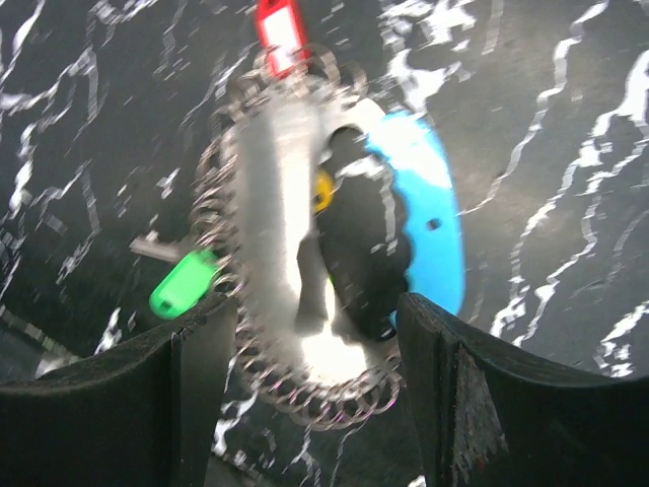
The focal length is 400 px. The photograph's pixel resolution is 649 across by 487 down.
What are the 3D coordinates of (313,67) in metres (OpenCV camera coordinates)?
(-0.006, -0.096, 0.211)

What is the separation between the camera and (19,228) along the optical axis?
253 millimetres

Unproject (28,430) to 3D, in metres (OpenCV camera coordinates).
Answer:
(-0.035, 0.022, 0.047)

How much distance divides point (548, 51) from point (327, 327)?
0.18 m

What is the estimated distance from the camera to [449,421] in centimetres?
9.5

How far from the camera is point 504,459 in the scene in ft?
0.23

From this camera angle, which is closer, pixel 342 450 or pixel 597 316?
pixel 597 316

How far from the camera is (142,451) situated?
0.227ft

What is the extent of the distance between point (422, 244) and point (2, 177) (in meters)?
0.26

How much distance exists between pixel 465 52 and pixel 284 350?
184 mm

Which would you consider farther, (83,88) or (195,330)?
(83,88)

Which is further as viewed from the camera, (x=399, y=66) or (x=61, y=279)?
(x=61, y=279)

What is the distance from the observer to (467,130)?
0.657 feet

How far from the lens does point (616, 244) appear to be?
192mm

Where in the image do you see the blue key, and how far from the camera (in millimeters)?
[434, 225], 204 millimeters

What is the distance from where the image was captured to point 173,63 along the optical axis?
225mm

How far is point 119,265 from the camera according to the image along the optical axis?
0.794ft

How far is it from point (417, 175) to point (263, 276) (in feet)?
0.33
